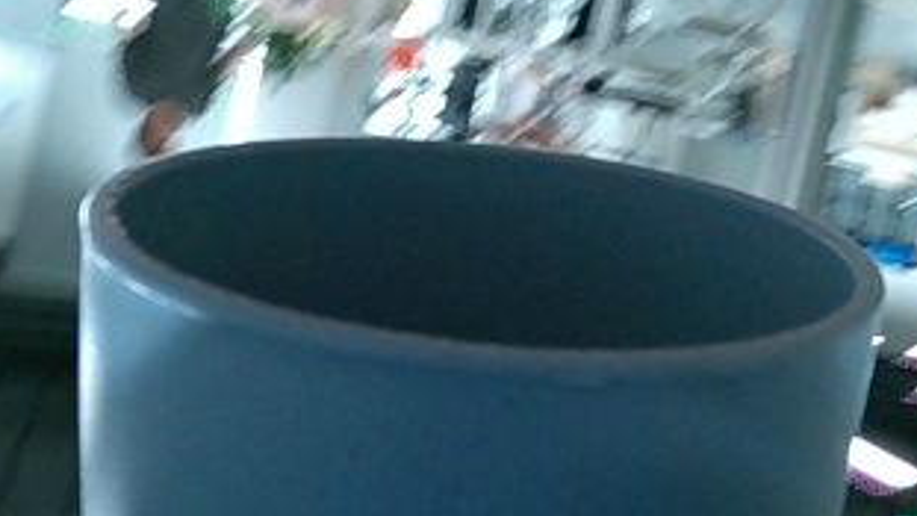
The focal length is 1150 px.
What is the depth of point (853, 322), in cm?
9.2
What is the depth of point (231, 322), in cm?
8.0
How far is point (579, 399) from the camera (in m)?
0.078
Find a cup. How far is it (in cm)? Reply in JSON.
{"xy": [464, 464], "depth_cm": 7.8}
